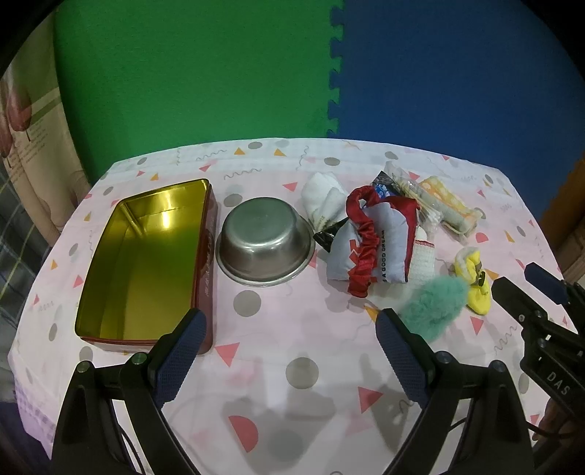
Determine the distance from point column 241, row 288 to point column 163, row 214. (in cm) 20.3 cm
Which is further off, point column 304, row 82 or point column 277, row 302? point column 304, row 82
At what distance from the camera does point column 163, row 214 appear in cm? 33.3 cm
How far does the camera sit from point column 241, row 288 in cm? 25.5 cm
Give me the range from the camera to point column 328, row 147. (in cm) 43.7 cm
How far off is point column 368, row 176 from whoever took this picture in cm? 37.8 cm
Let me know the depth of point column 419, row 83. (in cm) 32.9 cm
